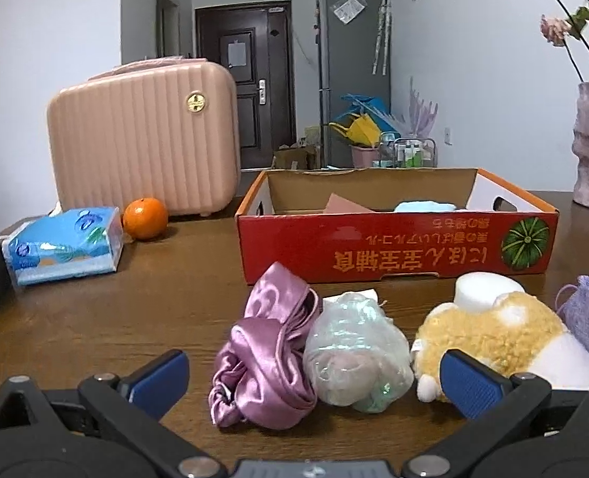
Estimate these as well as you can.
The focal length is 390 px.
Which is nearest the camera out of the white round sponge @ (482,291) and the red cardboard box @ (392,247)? The white round sponge
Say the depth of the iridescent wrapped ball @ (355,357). 197 mm
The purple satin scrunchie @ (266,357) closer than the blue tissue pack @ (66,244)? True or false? True
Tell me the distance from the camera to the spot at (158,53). 3319 mm
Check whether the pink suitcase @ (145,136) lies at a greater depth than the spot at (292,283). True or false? True
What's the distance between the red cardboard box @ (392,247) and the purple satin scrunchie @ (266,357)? 197 mm
